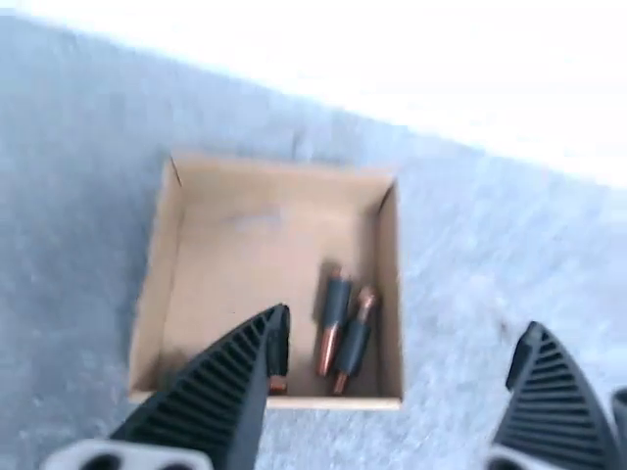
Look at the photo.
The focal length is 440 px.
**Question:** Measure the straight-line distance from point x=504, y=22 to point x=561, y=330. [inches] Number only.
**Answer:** 9.1

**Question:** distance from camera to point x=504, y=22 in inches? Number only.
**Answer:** 12.1

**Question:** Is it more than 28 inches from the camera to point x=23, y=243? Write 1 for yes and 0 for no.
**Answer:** 0

